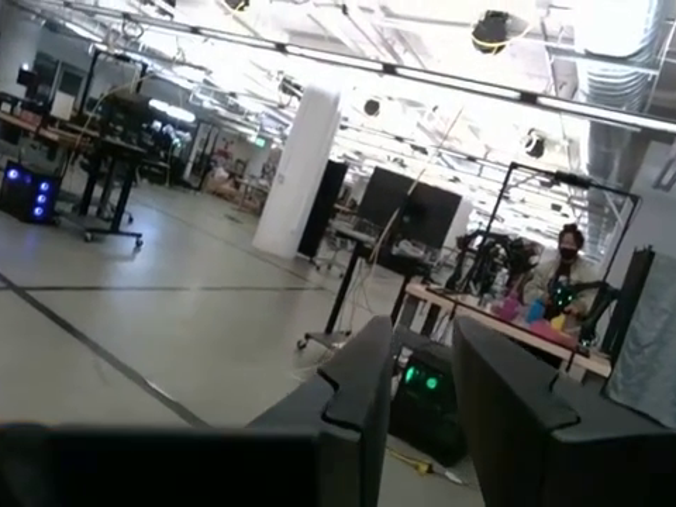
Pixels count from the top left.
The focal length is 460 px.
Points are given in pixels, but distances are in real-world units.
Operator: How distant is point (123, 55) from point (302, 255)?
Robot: roughly 3.289m
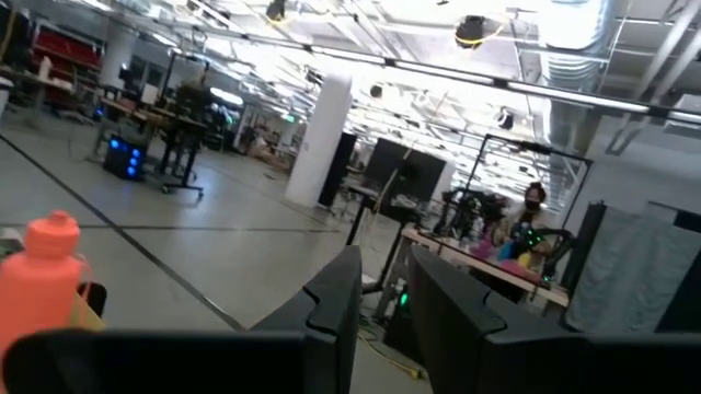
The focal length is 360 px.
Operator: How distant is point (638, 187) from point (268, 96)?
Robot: roughly 5.793m
